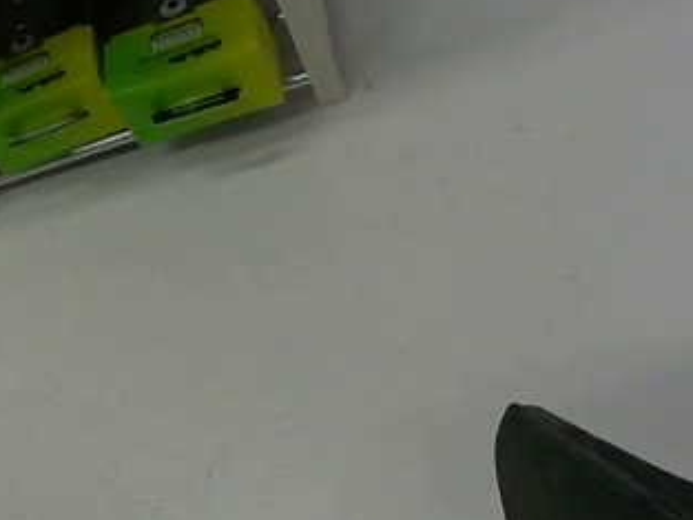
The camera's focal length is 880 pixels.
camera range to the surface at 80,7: 55 cm
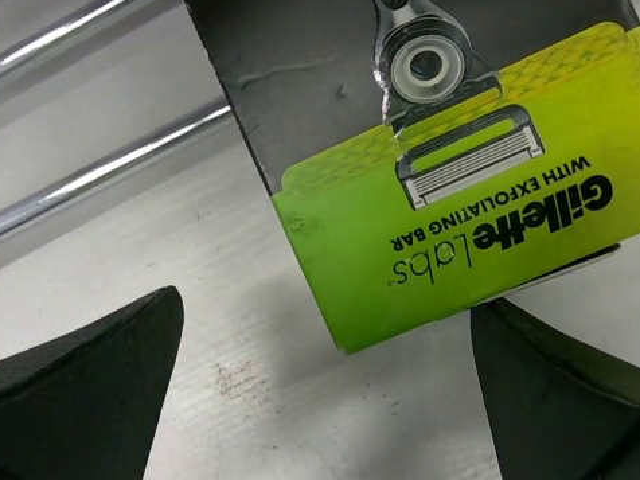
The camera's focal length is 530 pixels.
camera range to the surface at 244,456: 19 cm
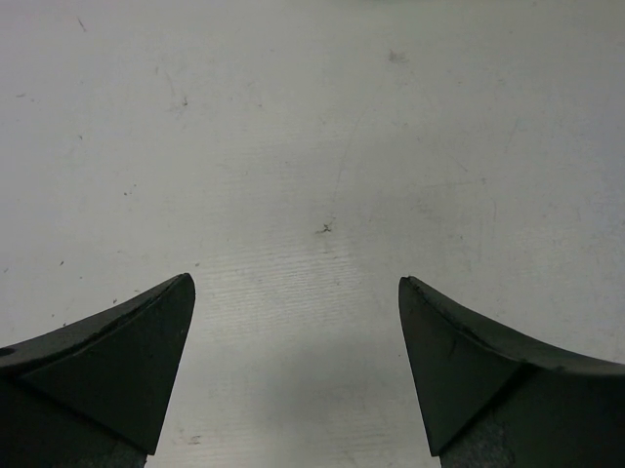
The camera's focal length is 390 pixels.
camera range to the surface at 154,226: 32 cm
